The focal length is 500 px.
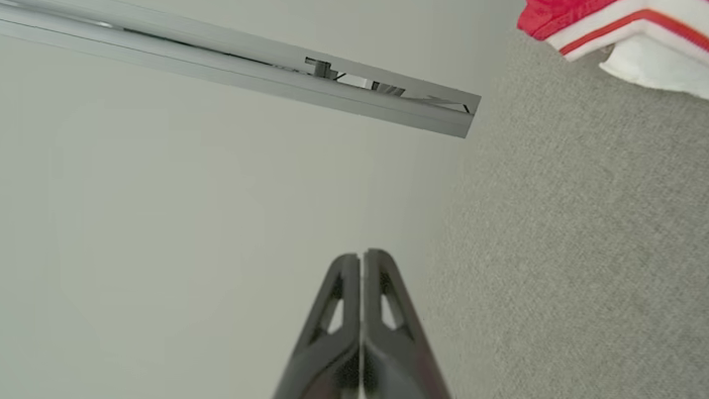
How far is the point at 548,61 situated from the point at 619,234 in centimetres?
12.4

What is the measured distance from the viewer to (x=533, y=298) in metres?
0.237

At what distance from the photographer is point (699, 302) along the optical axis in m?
0.152

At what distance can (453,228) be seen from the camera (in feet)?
1.160

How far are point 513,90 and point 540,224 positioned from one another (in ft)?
0.346

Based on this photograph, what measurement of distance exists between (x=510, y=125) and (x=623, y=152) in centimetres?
10.8

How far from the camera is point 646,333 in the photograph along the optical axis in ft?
0.554

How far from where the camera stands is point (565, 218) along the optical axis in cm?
22.7

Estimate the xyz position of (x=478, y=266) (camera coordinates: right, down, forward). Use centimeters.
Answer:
(7.4, 4.0, 29.9)

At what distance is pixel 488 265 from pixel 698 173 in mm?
136

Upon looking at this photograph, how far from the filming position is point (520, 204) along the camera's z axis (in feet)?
0.877

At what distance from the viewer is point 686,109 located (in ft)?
0.573

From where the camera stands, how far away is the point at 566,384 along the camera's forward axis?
0.201 m

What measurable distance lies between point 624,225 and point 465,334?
13.2cm

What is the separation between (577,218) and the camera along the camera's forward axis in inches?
8.58

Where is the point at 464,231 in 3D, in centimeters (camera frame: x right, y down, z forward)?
(7.3, 2.1, 33.3)

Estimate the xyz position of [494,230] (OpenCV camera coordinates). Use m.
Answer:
(0.081, 0.018, 0.289)
